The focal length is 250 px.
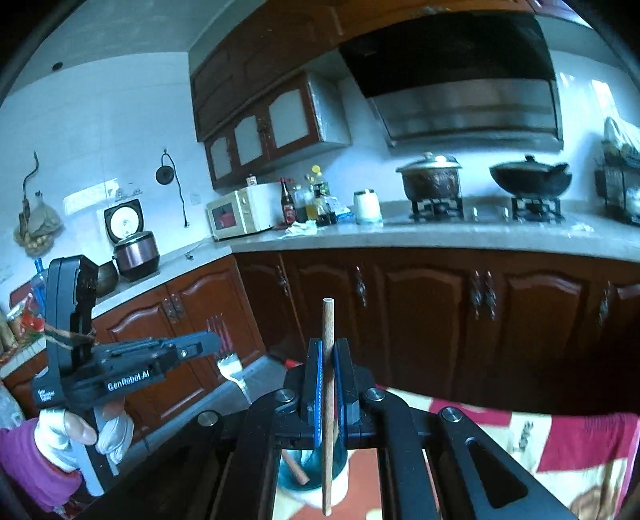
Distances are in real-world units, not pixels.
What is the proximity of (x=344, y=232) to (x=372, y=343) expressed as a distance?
17.37 inches

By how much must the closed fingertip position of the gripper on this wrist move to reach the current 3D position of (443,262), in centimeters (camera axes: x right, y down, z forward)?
(34.8, -9.9, 51.9)

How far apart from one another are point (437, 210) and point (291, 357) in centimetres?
107.9

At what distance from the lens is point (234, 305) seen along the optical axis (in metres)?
1.326

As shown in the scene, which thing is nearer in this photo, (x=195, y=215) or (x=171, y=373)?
(x=171, y=373)

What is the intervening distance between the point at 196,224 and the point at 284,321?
102.1 cm

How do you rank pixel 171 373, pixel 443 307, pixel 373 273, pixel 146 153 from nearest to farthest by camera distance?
pixel 443 307, pixel 373 273, pixel 171 373, pixel 146 153

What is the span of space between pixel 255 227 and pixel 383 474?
1.458 metres

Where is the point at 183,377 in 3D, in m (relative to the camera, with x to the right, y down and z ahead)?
(-0.742, 0.495, 1.099)

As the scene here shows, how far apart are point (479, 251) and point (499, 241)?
0.230 feet

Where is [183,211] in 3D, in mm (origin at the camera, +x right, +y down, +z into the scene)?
(-996, -517, 1511)

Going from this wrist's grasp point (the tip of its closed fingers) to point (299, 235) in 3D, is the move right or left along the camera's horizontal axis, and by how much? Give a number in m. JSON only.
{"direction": "left", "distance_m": 0.095}

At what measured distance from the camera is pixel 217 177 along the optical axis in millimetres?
1599

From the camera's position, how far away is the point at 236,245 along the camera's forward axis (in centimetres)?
124.7

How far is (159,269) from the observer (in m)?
1.084

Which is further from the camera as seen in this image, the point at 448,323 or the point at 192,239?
the point at 192,239

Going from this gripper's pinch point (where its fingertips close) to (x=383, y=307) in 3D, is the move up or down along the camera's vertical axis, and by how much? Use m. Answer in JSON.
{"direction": "down", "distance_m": 0.045}

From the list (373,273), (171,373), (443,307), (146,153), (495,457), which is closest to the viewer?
(495,457)

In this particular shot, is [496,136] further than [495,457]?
Yes

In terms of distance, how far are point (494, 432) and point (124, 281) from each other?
1.545m

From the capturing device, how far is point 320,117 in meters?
0.986

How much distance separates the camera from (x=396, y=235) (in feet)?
2.269

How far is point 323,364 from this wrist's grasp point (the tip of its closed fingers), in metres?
0.018

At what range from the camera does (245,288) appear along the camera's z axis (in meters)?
1.363

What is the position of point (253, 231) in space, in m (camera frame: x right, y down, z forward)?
(-0.409, -0.317, 1.414)

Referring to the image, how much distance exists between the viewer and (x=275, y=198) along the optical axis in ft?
4.835

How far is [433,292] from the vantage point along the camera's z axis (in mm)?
706
